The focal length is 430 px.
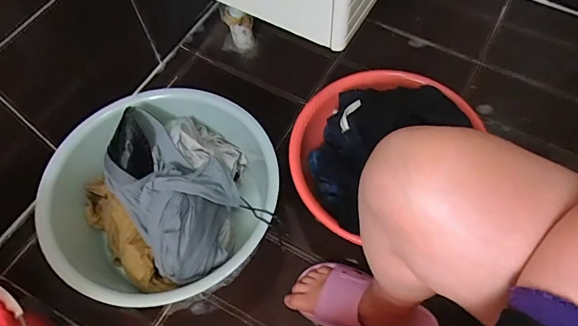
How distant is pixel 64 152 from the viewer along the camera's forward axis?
747 mm

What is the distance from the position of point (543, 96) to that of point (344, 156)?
0.550 metres

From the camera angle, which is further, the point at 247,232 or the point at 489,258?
the point at 247,232

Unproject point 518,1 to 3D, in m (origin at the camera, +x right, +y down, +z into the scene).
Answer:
(0.582, -0.411, 1.048)

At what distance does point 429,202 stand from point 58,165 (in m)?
0.645

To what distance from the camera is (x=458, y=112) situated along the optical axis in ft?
2.542

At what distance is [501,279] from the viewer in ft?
1.106

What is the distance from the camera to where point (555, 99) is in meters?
0.946

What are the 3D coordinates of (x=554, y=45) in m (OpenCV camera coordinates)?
(0.697, -0.309, 1.071)

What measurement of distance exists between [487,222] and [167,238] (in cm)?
50.1

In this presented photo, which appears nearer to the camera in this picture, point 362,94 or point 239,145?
point 362,94

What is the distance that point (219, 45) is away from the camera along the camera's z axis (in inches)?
41.87

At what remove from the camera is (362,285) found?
703 millimetres

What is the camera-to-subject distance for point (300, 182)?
2.443 feet

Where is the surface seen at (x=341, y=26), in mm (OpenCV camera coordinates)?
(66, -170, 531)

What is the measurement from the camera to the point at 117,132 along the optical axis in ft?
2.447

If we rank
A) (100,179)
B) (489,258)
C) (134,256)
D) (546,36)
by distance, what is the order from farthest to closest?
(546,36), (100,179), (134,256), (489,258)

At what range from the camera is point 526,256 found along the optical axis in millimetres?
327

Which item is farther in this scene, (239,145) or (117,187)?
(239,145)

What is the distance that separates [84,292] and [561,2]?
1278 mm

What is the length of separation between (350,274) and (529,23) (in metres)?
0.813

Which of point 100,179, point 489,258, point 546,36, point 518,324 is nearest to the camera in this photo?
point 518,324

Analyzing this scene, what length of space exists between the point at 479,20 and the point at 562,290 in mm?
1014
